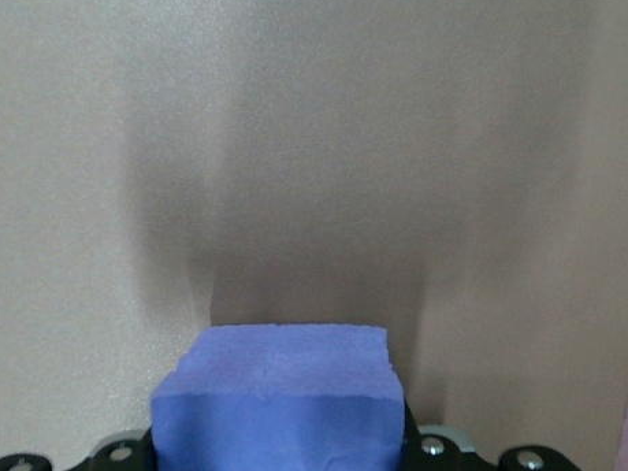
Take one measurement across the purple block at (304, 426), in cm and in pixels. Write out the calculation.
Real size ≈ 5.2 cm
Opposite edges: (152, 426), (402, 426)
Apparent size = 402 − 152 = 250 px
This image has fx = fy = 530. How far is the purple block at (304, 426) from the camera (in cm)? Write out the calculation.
Depth = focal length × real size / apparent size = 530 × 5.2 / 250 = 11.0 cm
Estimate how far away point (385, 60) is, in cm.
16.6
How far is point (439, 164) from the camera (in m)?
0.17
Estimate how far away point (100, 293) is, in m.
0.17
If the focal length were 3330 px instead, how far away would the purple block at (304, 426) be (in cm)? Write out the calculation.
Depth = focal length × real size / apparent size = 3330 × 5.2 / 250 = 69.3 cm
